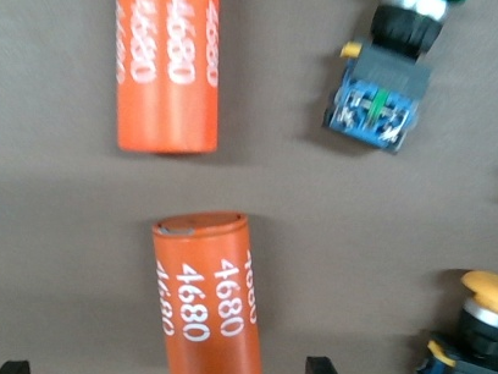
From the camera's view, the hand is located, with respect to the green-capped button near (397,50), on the left.
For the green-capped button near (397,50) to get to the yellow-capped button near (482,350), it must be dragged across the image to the right.
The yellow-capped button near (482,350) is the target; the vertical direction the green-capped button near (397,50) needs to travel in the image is down.
